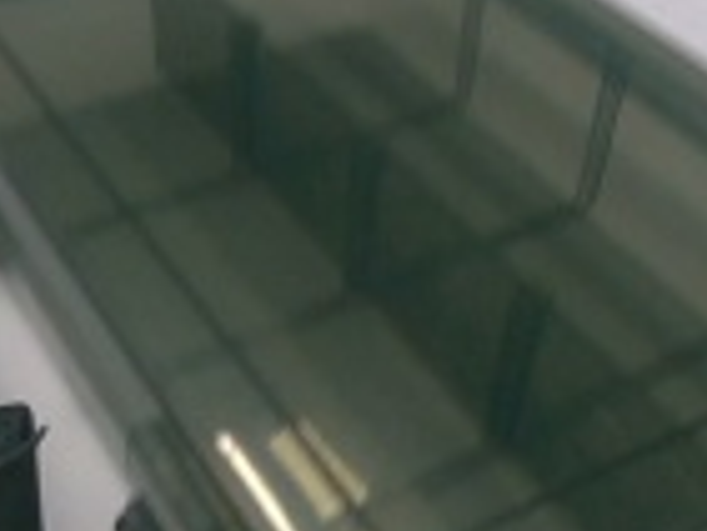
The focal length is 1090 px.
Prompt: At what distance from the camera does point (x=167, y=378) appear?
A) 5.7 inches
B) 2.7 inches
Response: A)

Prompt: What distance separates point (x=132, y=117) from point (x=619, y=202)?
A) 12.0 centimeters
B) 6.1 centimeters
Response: A)

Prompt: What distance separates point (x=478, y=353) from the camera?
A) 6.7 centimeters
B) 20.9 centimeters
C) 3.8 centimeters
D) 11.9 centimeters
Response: B)

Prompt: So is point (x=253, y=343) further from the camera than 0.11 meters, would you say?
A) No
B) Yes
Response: B)

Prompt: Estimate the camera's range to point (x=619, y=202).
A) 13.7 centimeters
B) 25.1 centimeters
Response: B)

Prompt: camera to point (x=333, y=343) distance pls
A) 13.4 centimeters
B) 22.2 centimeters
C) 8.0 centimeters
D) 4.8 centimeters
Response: B)

